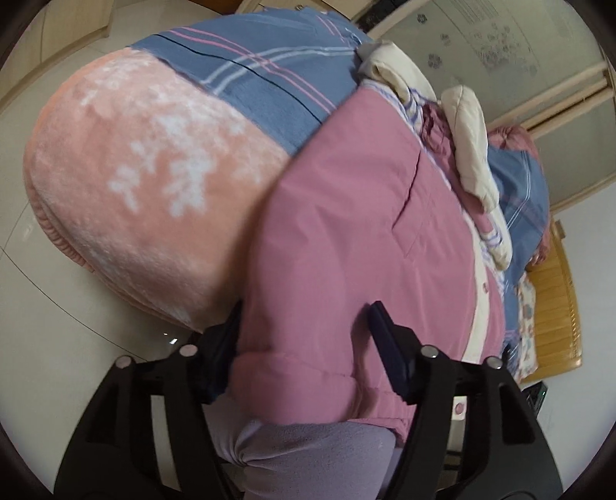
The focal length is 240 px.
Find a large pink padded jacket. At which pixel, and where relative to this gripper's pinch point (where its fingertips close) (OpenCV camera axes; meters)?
(357, 239), offset (0.025, -0.038, -0.013)

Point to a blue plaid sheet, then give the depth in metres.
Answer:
(261, 73), 0.142 metres

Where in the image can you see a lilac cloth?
(308, 457)

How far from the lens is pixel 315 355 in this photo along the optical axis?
79mm

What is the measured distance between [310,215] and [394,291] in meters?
0.070

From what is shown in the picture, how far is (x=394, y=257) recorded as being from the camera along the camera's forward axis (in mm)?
137

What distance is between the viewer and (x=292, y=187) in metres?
0.105

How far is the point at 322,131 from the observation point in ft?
0.455

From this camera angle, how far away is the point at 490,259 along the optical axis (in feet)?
1.161

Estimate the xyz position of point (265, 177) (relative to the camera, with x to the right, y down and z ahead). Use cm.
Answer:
(-2.2, -3.5, 11.7)

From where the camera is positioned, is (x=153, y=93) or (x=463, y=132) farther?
(x=463, y=132)

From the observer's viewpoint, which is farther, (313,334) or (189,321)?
(189,321)

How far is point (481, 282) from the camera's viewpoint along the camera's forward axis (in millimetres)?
252

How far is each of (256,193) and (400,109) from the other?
9.02 inches

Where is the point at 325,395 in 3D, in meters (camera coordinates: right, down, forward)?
(0.006, 0.054, 0.073)

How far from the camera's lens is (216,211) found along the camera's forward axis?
10.2 cm

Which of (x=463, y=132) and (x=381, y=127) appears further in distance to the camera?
(x=463, y=132)

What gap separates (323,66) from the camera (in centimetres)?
21.2

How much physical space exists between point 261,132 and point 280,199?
5.2 centimetres

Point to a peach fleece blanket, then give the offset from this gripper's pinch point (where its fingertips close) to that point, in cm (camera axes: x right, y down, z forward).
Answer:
[146,184], offset (-7.2, -6.2, -4.5)

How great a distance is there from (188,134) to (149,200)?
1.56 inches
